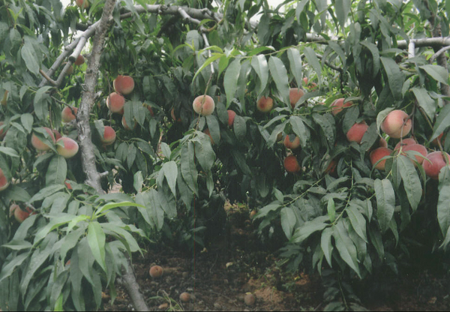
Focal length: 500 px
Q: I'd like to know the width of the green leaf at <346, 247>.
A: 0.038 m
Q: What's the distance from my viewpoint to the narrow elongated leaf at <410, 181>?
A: 1.095 m
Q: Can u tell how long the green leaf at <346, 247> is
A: 0.128 m
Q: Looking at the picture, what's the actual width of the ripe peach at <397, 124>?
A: 0.077 m
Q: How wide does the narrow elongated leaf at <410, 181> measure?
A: 0.036 m
